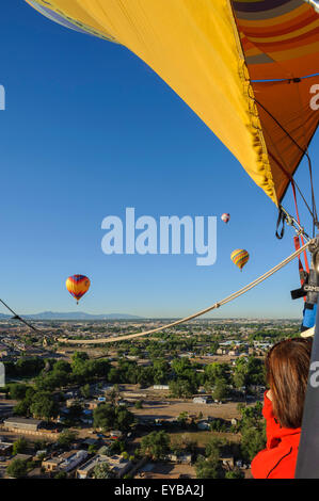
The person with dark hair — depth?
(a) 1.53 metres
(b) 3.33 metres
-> a
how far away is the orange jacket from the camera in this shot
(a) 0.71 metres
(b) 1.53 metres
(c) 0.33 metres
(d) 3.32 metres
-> b
